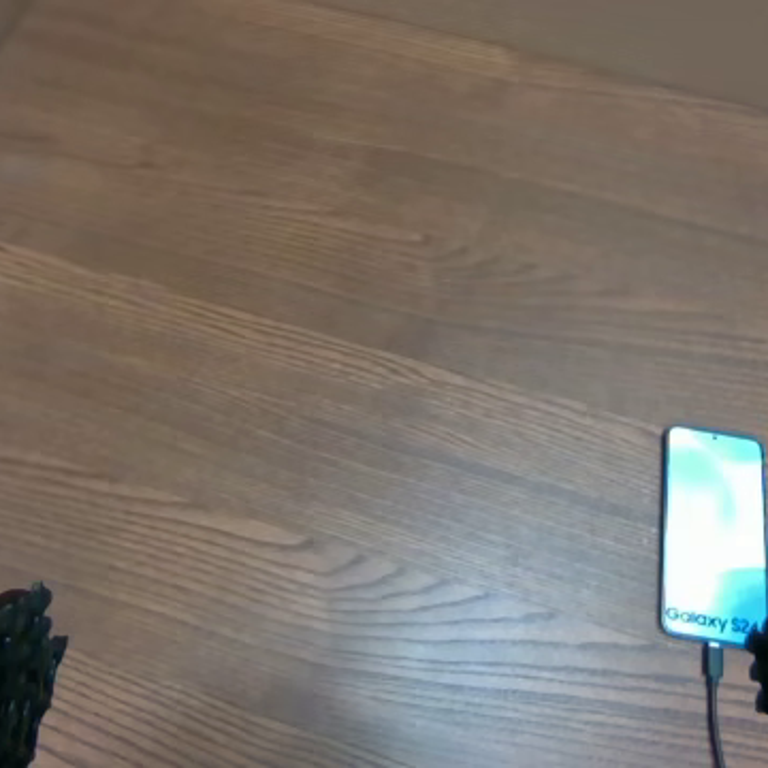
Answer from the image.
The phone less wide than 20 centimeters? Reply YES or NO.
YES.
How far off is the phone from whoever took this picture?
50 centimeters.
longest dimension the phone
16 centimeters.
